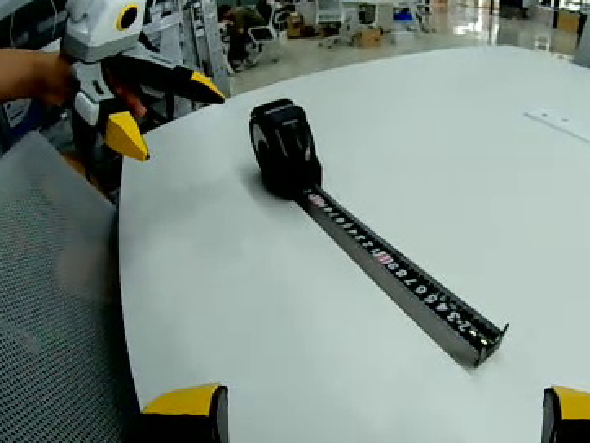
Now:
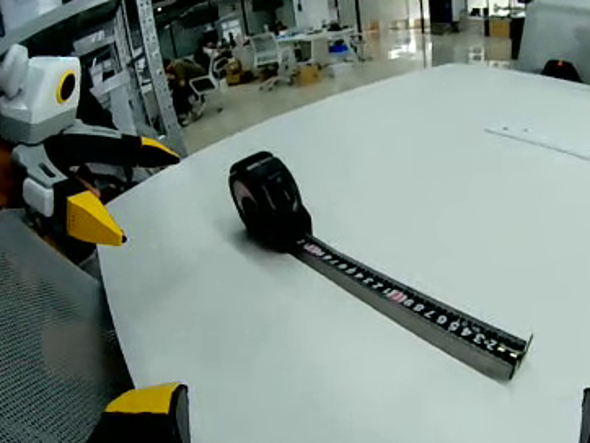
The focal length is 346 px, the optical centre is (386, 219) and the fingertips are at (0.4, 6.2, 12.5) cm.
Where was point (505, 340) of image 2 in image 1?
[480, 324]
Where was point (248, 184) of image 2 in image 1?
[264, 128]
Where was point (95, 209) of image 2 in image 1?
[130, 129]
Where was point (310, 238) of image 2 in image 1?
[317, 189]
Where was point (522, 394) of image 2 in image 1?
[488, 384]
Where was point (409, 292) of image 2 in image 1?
[396, 256]
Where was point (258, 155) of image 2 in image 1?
[279, 101]
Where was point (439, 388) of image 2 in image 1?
[401, 359]
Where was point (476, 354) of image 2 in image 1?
[447, 333]
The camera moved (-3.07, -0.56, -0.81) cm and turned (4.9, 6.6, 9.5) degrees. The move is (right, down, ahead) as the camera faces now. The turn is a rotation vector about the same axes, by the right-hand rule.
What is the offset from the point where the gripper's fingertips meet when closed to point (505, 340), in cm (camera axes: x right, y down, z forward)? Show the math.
Match in image 1: (480, 324)
Lens distortion: too large to triangulate
Estimated depth: about 20.3 cm
Right of the camera: about 7.6 cm
Down from the camera: about 7.7 cm
From the fingertips = (right, down, depth) - fingertips = (7.6, 7.7, 20.3) - (0.4, 6.2, 12.5) = (7.2, 1.5, 7.8) cm
Between the fingers? no
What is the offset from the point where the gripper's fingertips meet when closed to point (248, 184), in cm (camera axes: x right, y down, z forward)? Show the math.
Match in image 1: (264, 128)
Lens distortion: small
With the camera's turn undone = (264, 128) rotated by (-4.9, -6.6, -9.5) degrees = (208, 180)
Parallax in x = 208 - 248 = -40 px
Pixels from centre = 208 - 386 = -178 px
Depth = (focal length * move right - pixels from centre * move ahead) / parallax = (346 * (-3.07) - (-178) * (-0.81)) / (-40) = (-1062.22 - 144.18) / (-40) = -1206.4 / (-40) = 30.2 cm
Right of the camera: about -12.9 cm
Down from the camera: about -3.3 cm
From the fingertips = (right, down, depth) - fingertips = (-12.9, -3.3, 30.2) - (0.4, 6.2, 12.5) = (-13.3, -9.5, 17.7) cm
Between the fingers? no
